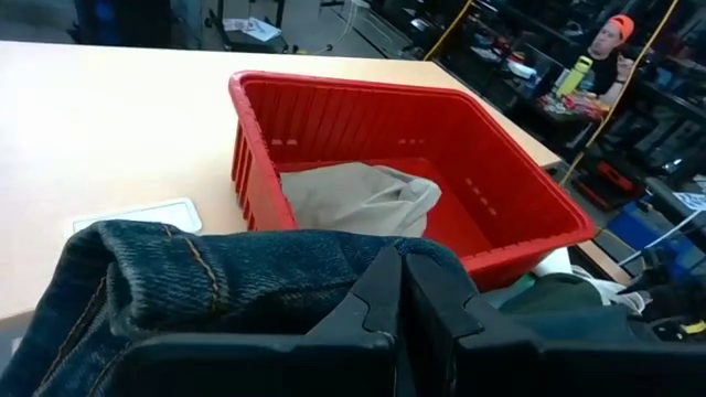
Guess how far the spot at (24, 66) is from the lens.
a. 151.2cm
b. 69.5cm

b

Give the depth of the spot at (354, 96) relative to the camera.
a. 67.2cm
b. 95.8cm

a

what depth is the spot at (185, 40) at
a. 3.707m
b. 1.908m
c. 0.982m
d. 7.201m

b

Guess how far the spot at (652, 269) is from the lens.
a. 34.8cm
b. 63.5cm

b

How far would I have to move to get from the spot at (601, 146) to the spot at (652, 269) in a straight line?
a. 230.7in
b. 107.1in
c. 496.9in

b

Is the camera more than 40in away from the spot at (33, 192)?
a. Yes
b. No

b

